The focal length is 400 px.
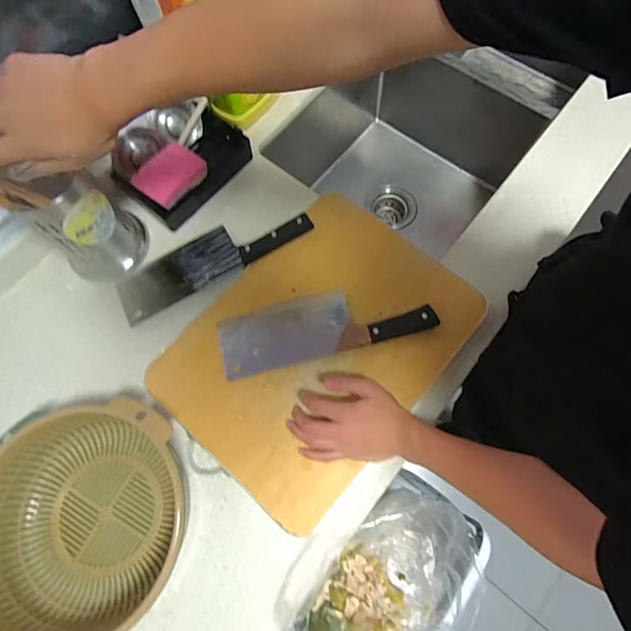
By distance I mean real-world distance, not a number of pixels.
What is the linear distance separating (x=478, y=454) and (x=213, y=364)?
1.086ft

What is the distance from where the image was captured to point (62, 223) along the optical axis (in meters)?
0.48

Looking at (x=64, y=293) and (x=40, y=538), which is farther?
(x=64, y=293)

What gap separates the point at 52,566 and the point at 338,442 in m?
0.37

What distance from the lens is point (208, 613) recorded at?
18.25 inches

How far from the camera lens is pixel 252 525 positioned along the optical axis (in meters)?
0.49

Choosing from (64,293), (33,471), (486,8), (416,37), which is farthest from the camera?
(64,293)

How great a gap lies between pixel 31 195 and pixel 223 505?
0.41m

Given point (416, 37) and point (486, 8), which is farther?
point (416, 37)

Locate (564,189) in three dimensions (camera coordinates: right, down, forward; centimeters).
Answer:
(37.5, -19.0, 60.7)

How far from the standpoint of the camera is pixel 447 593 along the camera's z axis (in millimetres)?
476

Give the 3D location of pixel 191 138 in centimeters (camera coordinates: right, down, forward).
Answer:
(-19.6, -27.8, 63.5)

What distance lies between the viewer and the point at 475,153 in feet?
2.77

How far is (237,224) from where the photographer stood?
601 millimetres

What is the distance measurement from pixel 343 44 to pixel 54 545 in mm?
598

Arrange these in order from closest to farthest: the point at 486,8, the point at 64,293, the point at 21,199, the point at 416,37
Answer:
the point at 486,8
the point at 416,37
the point at 21,199
the point at 64,293

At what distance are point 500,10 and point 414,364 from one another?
403 mm

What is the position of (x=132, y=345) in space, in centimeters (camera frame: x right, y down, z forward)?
(-25.5, 4.2, 56.2)

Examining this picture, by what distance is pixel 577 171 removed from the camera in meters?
0.61

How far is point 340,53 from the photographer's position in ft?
0.79

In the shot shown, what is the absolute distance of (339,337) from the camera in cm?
54.2

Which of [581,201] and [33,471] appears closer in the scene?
[33,471]

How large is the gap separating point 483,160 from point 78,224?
0.77 meters
